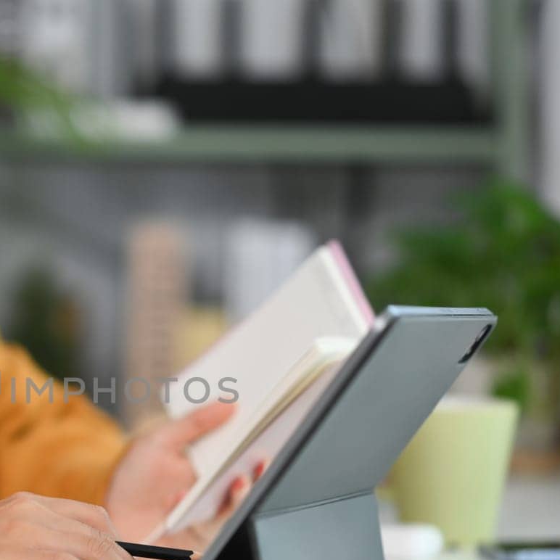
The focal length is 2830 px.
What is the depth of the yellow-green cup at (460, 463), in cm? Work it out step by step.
Opposite edges: (478, 397), (447, 546)
True span ≈ 13.1 cm
Span in pixels = sqrt((478 - 447)^2 + (546 - 397)^2) = 152 px
Distance = focal length * true span / span in pixels = 2830 * 13.1 / 152 = 243.9 cm
